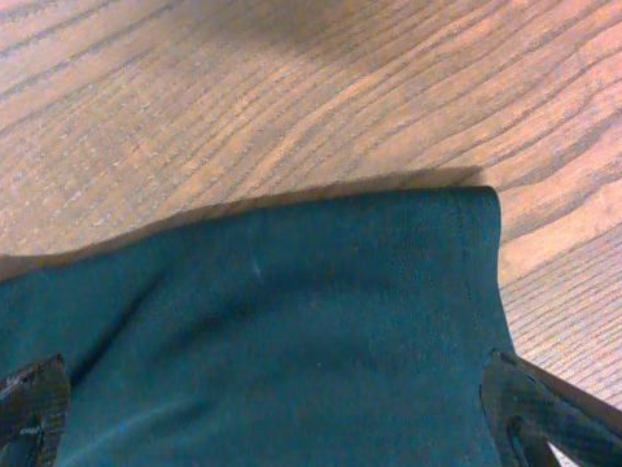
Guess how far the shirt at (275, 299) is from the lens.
0.221 metres

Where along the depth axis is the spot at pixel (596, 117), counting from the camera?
0.211 metres

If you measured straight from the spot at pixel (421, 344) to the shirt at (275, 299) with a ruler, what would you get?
0.080 metres

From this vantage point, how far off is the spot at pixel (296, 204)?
0.214 metres

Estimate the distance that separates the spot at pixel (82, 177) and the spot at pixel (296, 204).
0.113 metres

